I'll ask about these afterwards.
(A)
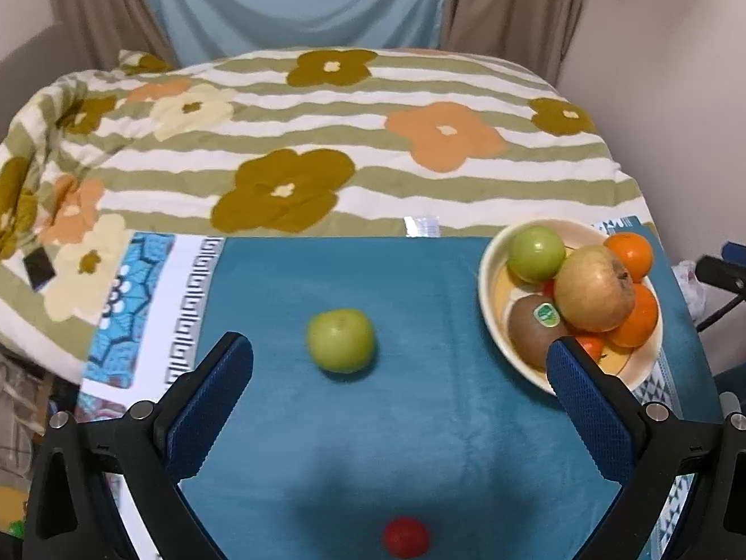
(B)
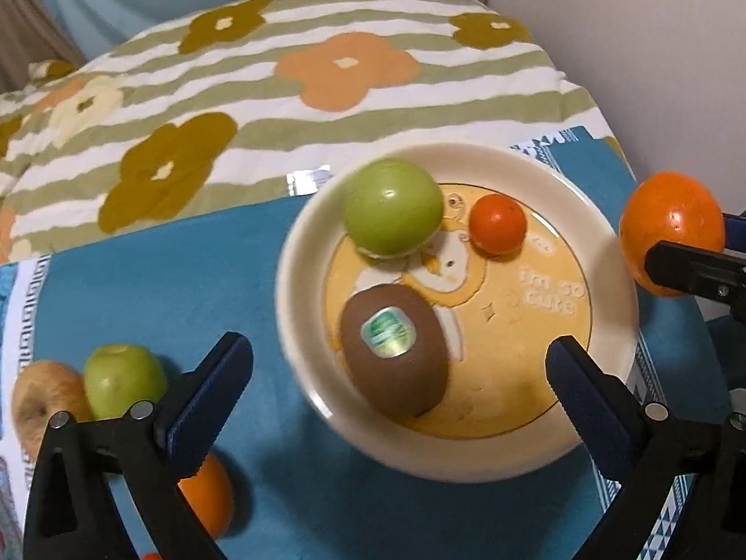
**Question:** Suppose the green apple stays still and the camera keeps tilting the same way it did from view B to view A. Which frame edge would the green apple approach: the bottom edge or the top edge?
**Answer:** the bottom edge

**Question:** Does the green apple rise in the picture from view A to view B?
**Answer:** yes

